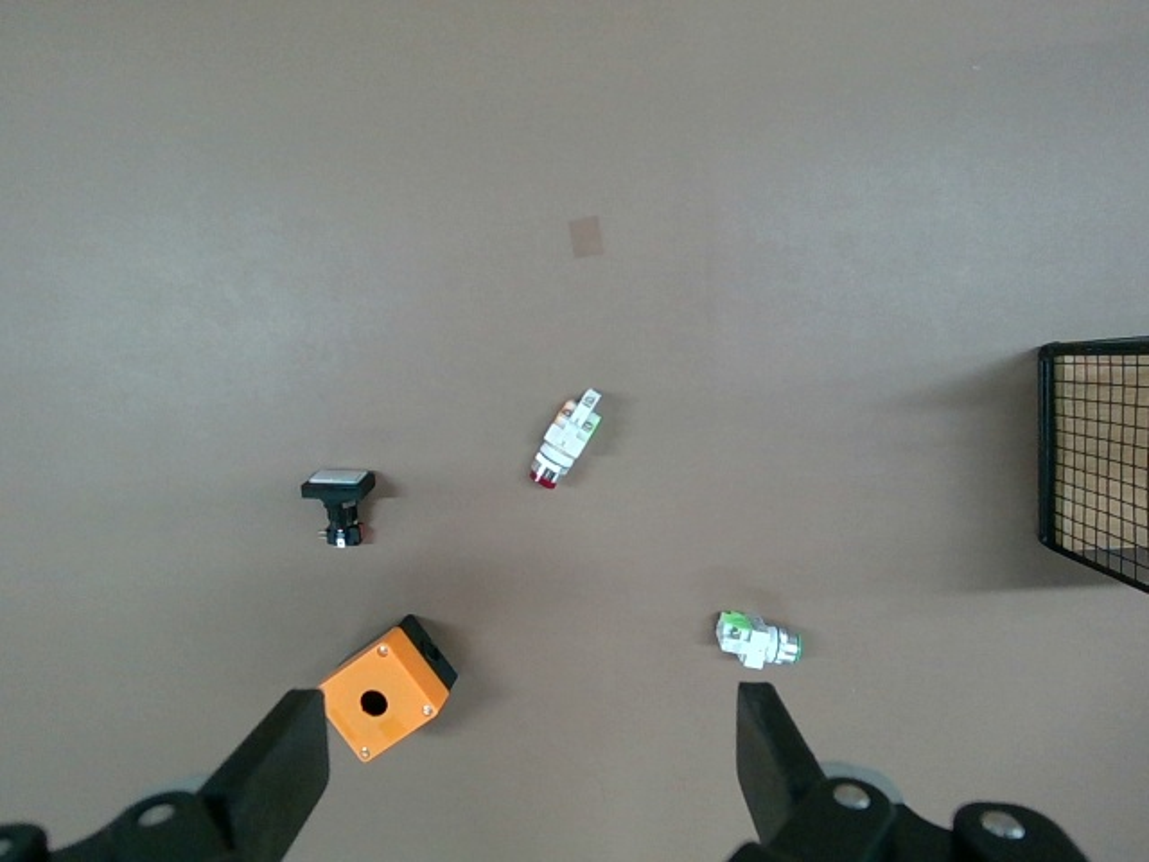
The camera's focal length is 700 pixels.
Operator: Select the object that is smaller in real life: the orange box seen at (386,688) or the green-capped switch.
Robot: the green-capped switch
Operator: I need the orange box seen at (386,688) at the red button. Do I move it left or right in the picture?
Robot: right
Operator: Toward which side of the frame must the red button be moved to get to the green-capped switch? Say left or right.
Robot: right
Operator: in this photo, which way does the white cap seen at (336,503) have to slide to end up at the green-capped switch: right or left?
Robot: right
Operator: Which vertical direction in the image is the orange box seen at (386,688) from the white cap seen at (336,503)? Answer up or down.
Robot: down
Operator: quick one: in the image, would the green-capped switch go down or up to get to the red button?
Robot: up
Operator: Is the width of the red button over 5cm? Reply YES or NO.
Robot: NO
